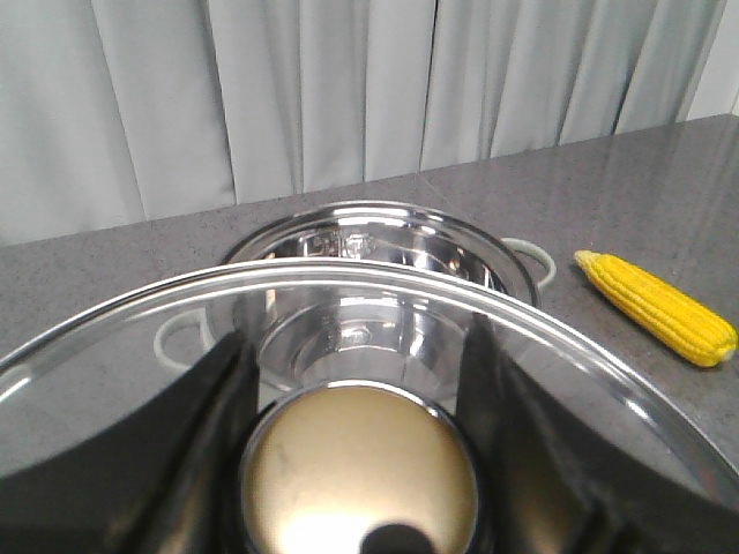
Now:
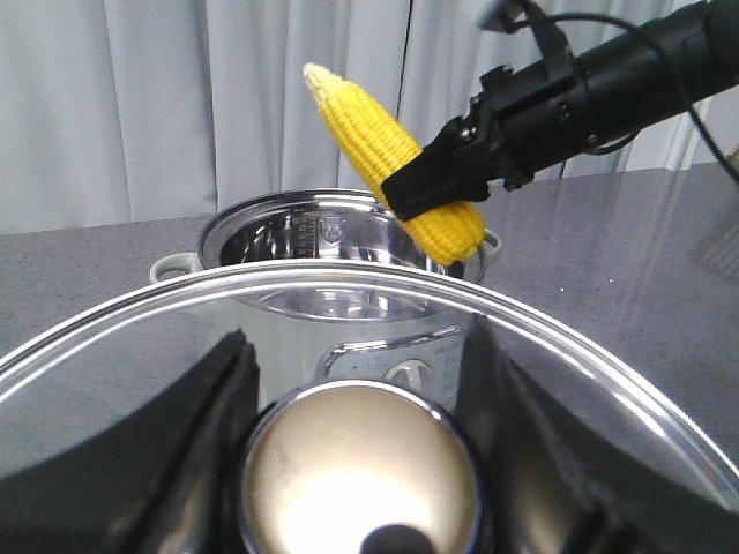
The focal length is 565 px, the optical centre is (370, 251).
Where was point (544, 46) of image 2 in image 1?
moved
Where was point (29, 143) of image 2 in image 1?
[26, 148]
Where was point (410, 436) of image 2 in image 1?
moved
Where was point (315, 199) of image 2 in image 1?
[343, 213]
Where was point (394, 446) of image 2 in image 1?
moved
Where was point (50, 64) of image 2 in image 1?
[37, 60]
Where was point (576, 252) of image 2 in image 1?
[634, 234]
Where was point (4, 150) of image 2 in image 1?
[0, 158]
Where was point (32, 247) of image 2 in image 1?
[43, 259]
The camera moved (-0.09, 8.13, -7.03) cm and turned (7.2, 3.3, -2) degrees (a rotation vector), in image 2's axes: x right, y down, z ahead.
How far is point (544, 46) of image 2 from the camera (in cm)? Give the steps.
Same point in image 1: it moved, so can't triangulate
Estimated depth ≈ 34.1 cm
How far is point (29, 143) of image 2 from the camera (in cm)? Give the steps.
Same point in image 1: (26, 148)
Lens distortion: small
With the camera's turn undone = (26, 148) rotated by (-7.2, -3.3, 2) degrees = (-11, 205)
Shift in y = 205 − 143 = 62 px
Pixels from centre = 205 − 251 = -46 px
Depth = (focal length × move down − pixels from centre × move ahead) / shift = (565 × 8.13 − (-46) × (-7.03)) / 62 = (4593.45 − 323.38) / 62 = 4270.07 / 62 = 68.9 cm
